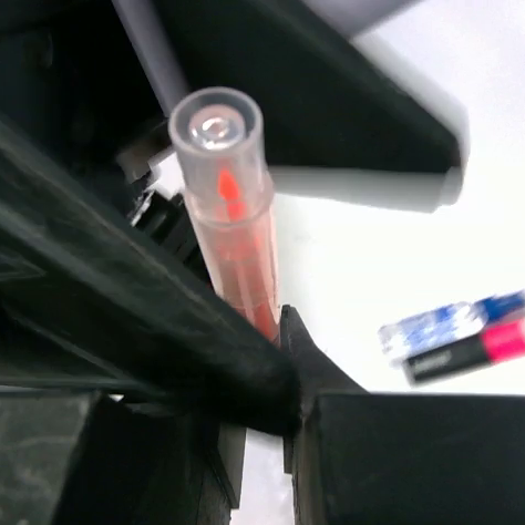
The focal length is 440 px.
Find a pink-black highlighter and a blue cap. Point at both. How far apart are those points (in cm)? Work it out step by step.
Pink-black highlighter: pixel (503, 341), depth ≈ 36.5 cm
Blue cap: pixel (498, 307), depth ≈ 37.0 cm
Gap across the image ≈ 2.8 cm
Depth gap = 37.0 − 36.5 = 0.5 cm
Distance = √(gap across the image² + depth gap²) = √(2.8² + 0.5²) = 2.8 cm
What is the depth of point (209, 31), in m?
0.089
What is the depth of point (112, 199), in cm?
12.1
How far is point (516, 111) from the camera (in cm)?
45.4
